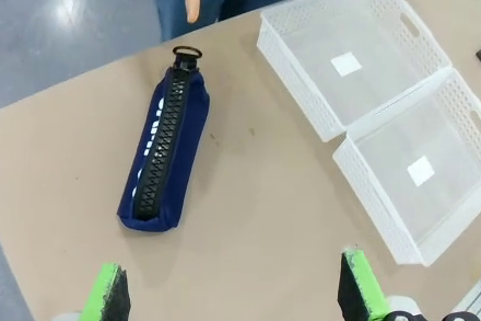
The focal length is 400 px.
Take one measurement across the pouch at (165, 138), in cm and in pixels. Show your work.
Real span ≈ 7.6 cm
Edges: (141, 132), (197, 147)
Span in pixels = sqrt((197 - 141)^2 + (147 - 132)^2) = 58 px
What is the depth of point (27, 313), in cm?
114.9
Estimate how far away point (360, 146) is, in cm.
57.0
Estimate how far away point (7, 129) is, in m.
0.508
